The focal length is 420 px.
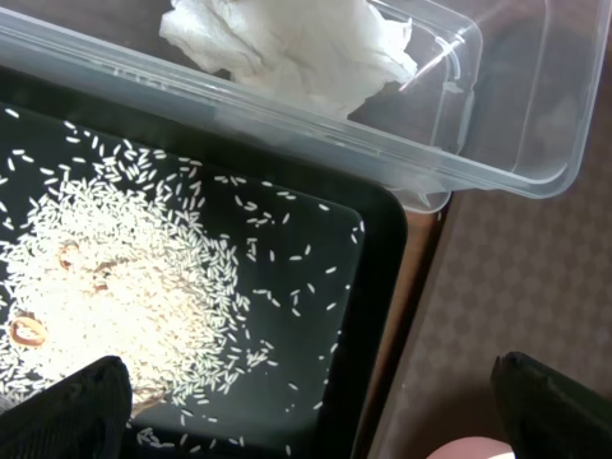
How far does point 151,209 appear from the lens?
241 mm

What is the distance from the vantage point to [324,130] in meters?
0.162

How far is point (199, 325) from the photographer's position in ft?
0.803

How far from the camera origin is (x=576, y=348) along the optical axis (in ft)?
0.991

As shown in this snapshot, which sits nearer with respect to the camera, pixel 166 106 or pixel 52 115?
pixel 166 106

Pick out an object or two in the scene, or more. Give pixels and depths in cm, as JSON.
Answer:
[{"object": "shallow black tray", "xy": [337, 333], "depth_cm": 26.3}]

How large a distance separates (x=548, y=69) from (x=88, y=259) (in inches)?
10.51

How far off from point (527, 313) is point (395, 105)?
17.4cm

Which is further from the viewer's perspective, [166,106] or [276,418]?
[276,418]

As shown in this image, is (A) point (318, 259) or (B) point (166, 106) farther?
(A) point (318, 259)

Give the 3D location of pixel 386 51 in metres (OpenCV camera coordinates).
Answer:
(0.048, -0.106, 0.245)

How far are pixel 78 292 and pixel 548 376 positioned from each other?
0.763 feet

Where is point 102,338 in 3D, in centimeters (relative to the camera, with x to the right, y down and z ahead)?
(-11.5, 6.2, 23.3)

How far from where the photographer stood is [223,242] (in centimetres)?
24.9

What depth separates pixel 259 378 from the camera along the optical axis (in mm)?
252

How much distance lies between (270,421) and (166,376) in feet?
0.226

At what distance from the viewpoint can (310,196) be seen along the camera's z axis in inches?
10.28

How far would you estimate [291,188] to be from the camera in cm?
25.8
